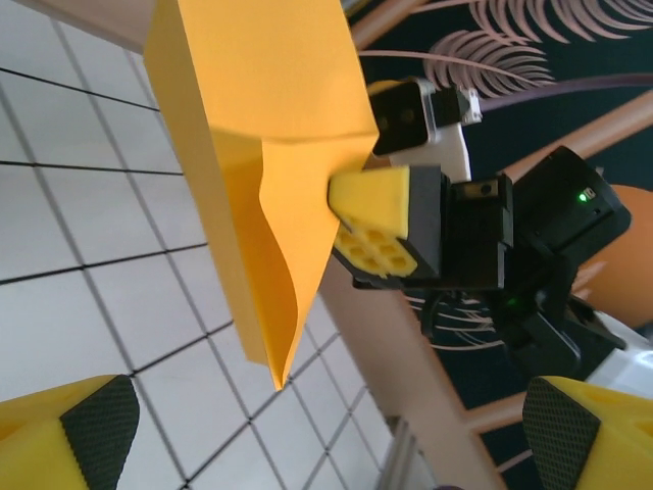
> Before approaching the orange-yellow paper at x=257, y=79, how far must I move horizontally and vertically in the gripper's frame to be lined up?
29 millimeters left / 61 millimeters up
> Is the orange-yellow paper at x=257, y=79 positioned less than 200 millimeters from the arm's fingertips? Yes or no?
yes
